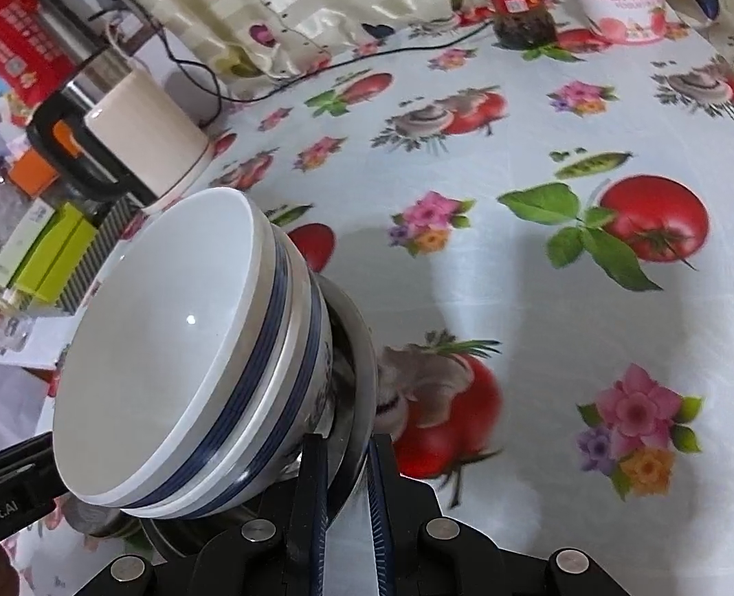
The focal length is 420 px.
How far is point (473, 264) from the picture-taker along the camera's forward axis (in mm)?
234

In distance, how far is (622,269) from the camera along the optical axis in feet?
0.617

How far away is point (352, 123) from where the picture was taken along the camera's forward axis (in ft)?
1.316

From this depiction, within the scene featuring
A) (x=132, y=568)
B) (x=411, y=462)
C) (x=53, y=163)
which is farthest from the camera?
(x=53, y=163)

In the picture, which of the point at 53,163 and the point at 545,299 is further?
the point at 53,163

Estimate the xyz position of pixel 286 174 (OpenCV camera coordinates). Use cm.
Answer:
(-7.8, -12.3, 40.0)

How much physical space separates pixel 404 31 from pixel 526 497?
563mm

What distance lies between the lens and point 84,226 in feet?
1.841

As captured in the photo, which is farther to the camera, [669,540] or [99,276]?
[99,276]

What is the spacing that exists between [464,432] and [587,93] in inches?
10.87

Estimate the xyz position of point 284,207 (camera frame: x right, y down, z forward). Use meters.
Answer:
(-0.073, -0.081, 0.366)

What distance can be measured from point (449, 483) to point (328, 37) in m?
0.577

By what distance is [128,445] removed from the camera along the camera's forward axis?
129 mm

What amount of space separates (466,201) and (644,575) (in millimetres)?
231

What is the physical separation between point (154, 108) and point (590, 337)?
0.549 m

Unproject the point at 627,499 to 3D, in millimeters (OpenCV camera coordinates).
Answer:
(106, 77, 132)

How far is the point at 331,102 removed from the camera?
0.463m

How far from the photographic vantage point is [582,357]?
0.175m

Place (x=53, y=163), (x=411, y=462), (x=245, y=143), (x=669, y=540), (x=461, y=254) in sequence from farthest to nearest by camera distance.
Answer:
(x=245, y=143)
(x=53, y=163)
(x=461, y=254)
(x=411, y=462)
(x=669, y=540)

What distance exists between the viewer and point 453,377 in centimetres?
20.2

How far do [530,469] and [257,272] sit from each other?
5.43 inches

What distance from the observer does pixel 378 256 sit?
0.898 ft

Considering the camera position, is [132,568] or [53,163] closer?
[132,568]
